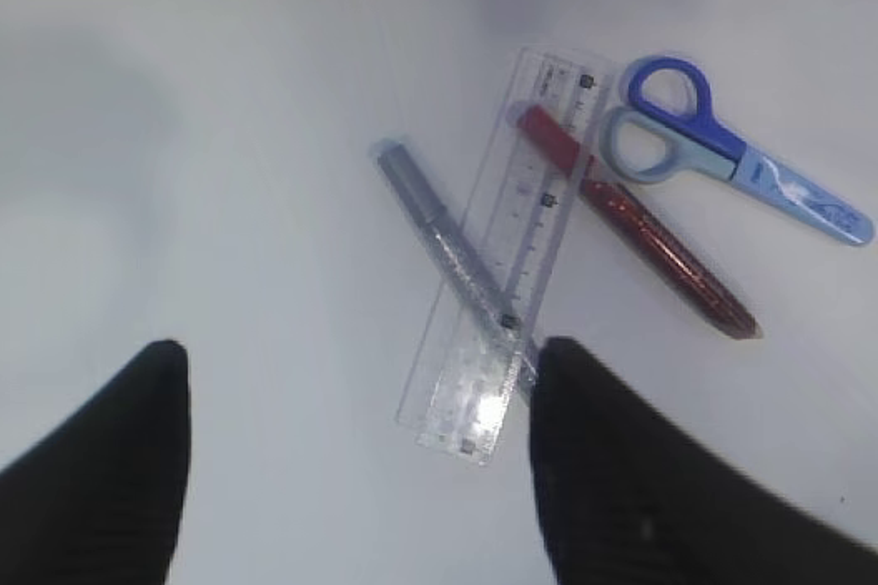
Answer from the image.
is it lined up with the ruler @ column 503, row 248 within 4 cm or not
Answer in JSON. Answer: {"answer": false}
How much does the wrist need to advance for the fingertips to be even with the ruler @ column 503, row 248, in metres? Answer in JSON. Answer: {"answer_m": 0.195}
